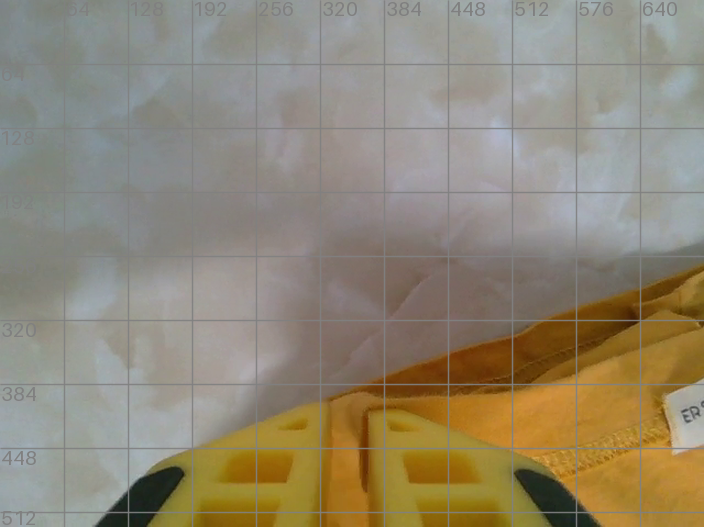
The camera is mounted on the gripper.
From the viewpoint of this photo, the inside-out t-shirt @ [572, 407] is 13.3 cm away.
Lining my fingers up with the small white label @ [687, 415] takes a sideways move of 10.4 cm to the right.
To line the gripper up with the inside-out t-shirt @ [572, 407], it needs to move 6.9 cm to the right.
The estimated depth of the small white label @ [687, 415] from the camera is 13.1 cm.
